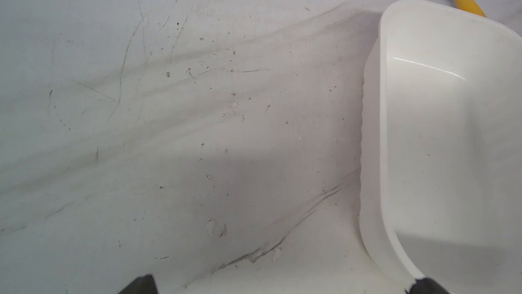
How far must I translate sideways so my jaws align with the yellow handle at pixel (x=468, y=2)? Around 0.239 m right.
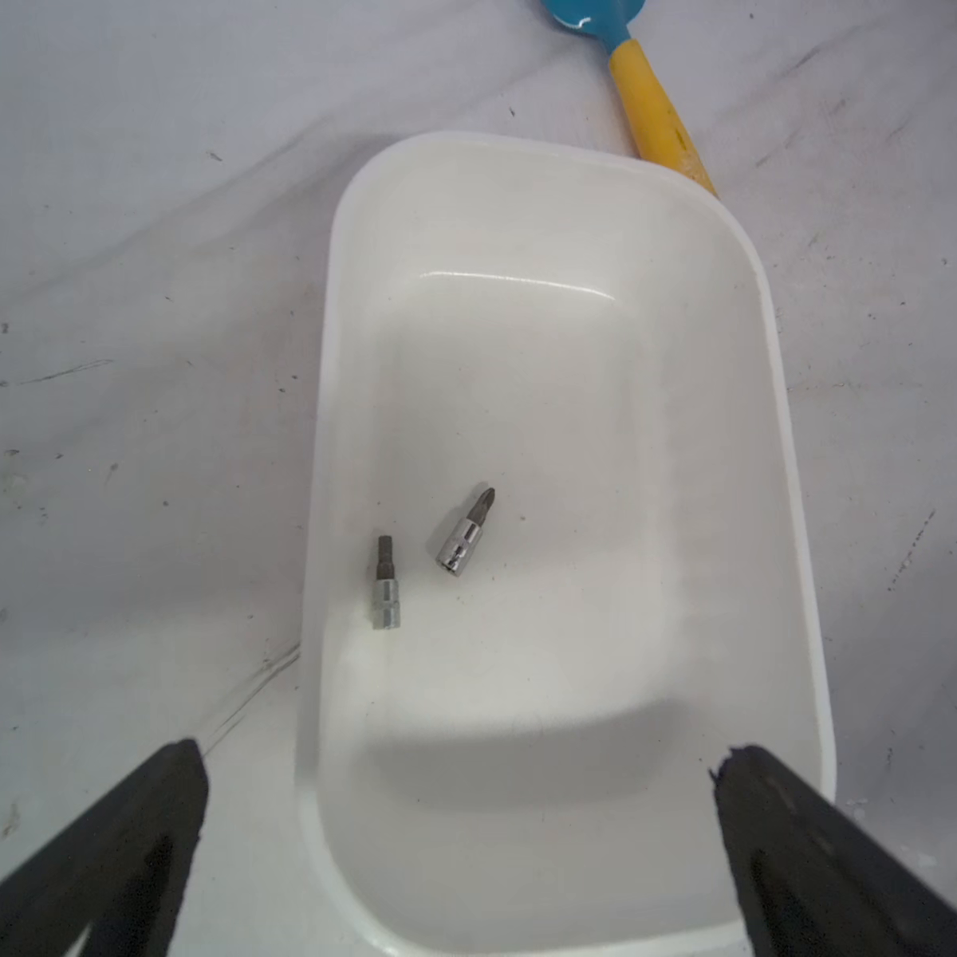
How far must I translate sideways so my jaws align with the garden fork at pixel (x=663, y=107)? Around 0.100 m right.
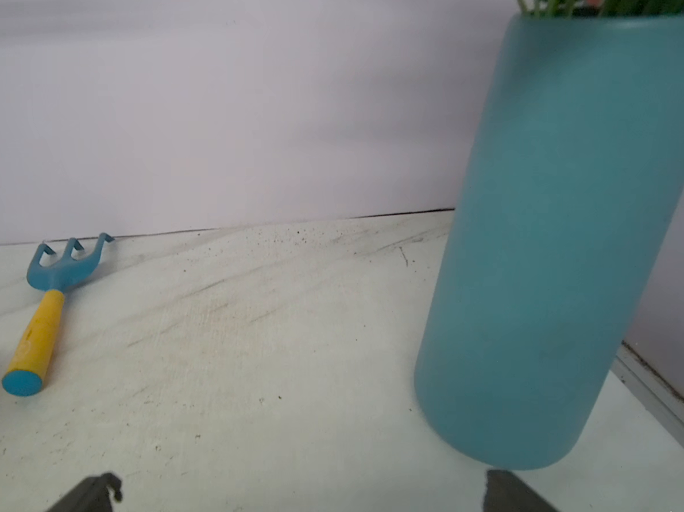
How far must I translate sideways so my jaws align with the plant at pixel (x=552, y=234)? Around 0.104 m right.
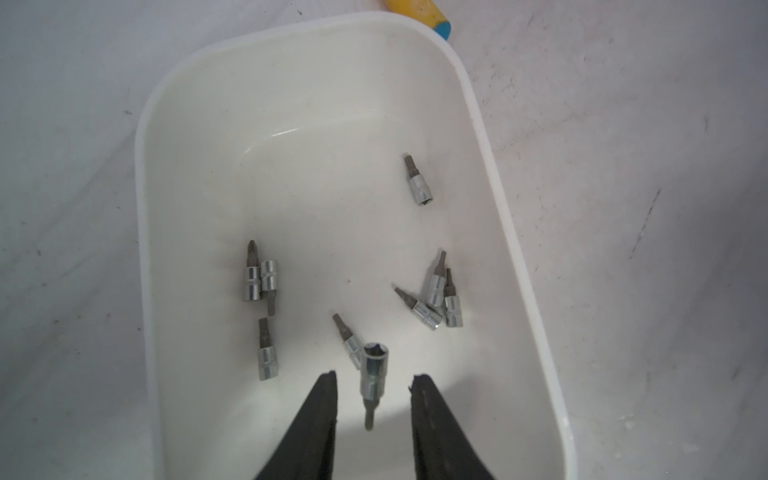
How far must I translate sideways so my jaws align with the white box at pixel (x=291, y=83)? Around 0.053 m left.
